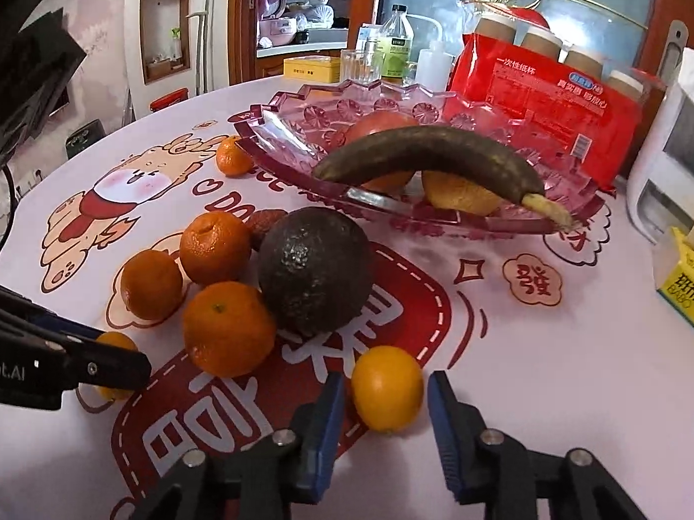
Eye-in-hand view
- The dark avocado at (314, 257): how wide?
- 5 centimetres
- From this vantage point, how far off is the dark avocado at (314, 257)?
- 12 centimetres
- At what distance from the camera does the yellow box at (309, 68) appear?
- 52 centimetres
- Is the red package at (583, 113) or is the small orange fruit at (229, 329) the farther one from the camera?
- The red package
